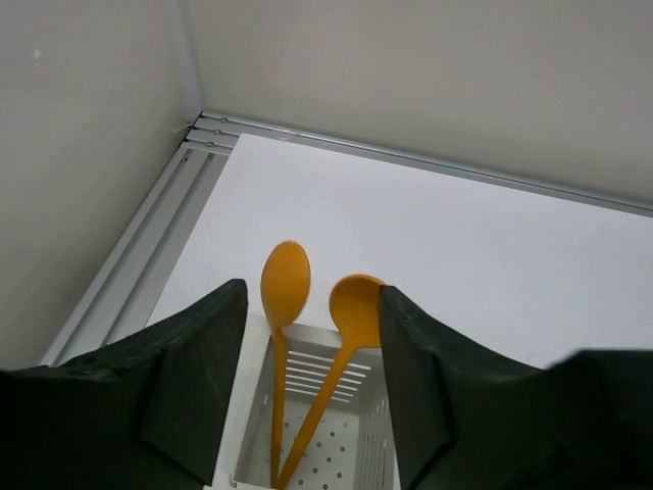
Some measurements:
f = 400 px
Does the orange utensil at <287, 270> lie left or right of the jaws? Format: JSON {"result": "left"}
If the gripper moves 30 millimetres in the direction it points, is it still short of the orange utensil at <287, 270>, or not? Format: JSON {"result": true}
